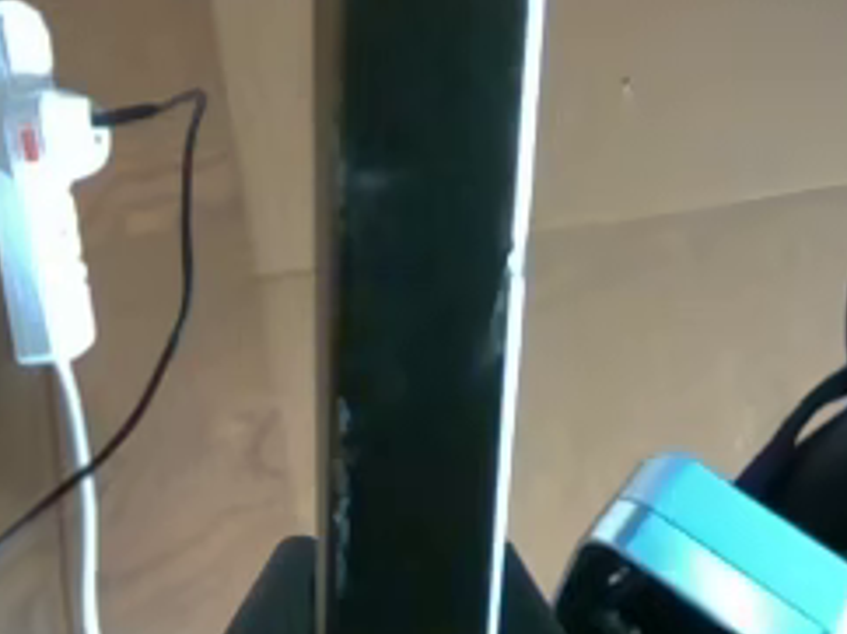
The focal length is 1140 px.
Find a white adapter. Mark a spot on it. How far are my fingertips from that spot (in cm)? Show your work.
Where the fingertips would meet: at (392, 597), depth ≈ 9.5 cm
White adapter: at (40, 145), depth ≈ 61.7 cm
Ahead = object depth − fingertip depth = 61.7 − 9.5 = 52.2 cm
Right of the fingertips ≈ -19.6 cm
Down from the fingertips ≈ -6.1 cm
Distance = √(ahead² + right² + down²) = √(52.2² + (-19.6)² + (-6.1)²) = 56.1 cm
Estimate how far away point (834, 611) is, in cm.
17.5
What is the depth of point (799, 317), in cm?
96.7
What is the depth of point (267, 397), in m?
1.061
